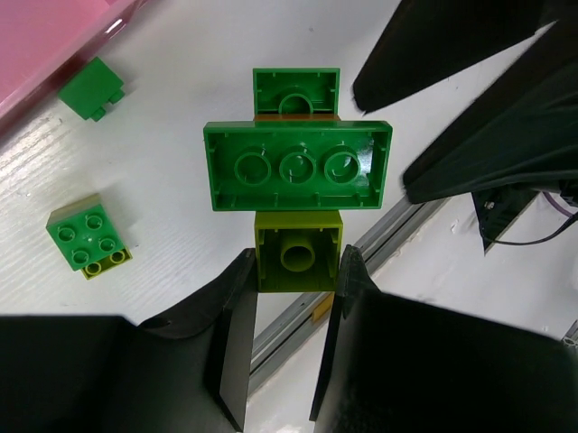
Q: Estimate the camera's range to the point at 412,262. (Unit: m) Just the number.
A: 0.415
Q: Estimate the camera's range to the point at 151,114. (Unit: m) Just the number.
A: 0.246
Q: Estimate the camera's range to the point at 398,151. (Unit: m) Just the number.
A: 0.368
Q: Estimate the camera's range to the point at 446,96. (Unit: m) Just the number.
A: 0.384
Q: Estimate the camera's range to the point at 109,76. (Unit: m) Just the number.
A: 0.203
Q: Estimate the camera's range to the point at 104,184. (Unit: m) Just the number.
A: 0.242
Q: Tell me the distance between the camera and the point at 491,125. (Unit: m) Just the number.
A: 0.082
Q: What distance separates the point at 109,76 from the point at 412,262 in m? Just the number.
A: 0.352
